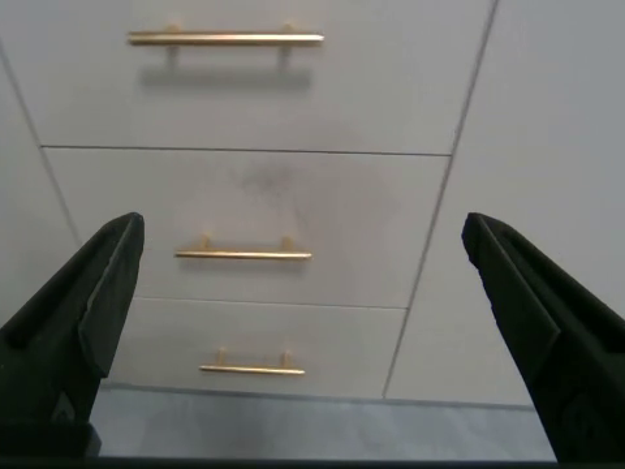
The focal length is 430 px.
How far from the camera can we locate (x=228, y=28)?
0.29 metres

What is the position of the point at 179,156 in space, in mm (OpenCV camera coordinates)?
(-120, -69, 368)

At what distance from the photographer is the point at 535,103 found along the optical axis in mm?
334

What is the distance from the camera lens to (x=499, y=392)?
0.66 metres

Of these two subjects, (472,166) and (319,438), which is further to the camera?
(319,438)

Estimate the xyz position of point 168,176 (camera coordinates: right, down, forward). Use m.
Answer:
(-0.134, -0.054, 0.383)

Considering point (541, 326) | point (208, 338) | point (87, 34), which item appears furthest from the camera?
point (208, 338)

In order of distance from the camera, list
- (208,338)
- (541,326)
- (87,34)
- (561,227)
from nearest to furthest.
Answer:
1. (541,326)
2. (87,34)
3. (561,227)
4. (208,338)

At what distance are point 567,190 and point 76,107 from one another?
0.43 metres

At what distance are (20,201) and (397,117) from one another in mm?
378

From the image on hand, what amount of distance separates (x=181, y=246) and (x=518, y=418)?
65.6 centimetres

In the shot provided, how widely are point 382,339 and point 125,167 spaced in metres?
0.38

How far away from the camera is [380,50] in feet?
1.00

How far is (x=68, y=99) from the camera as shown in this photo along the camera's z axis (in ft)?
1.08

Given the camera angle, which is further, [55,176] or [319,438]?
[319,438]

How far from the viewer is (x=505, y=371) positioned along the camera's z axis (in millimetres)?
617

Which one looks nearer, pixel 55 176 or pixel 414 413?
pixel 55 176

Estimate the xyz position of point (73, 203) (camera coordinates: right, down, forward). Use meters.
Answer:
(-0.243, -0.031, 0.407)

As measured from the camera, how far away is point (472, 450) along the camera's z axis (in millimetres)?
714

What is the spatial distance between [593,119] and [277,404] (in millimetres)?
643

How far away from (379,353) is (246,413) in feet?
1.01

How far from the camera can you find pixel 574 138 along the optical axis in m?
0.35

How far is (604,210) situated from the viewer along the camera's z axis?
0.41 m
